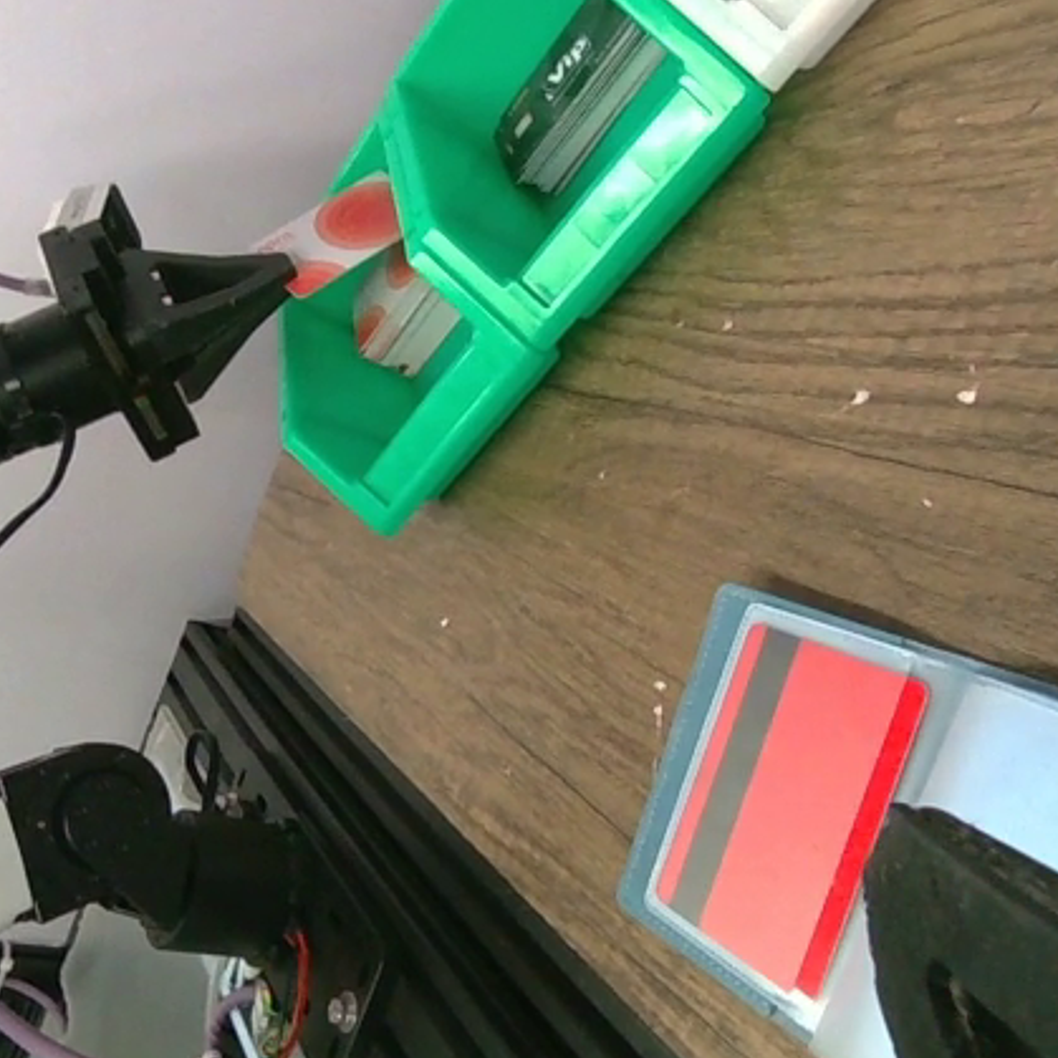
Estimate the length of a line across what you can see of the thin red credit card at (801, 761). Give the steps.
Actual size: about 8.5 cm
Endpoints: (731, 953), (842, 653)
Size in the image = sqrt((842 - 731)^2 + (953 - 653)^2) = 320 px
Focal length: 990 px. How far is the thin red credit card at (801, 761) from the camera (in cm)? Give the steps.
Distance from the camera = focal length * actual size / size in the image = 990 * 8.5 / 320 = 26.3 cm
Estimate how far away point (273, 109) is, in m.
0.706
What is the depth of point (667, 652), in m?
0.326
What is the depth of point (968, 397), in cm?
26.1
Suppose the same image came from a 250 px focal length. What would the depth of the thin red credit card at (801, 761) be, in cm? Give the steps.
Distance from the camera = focal length * actual size / size in the image = 250 * 8.5 / 320 = 6.6 cm
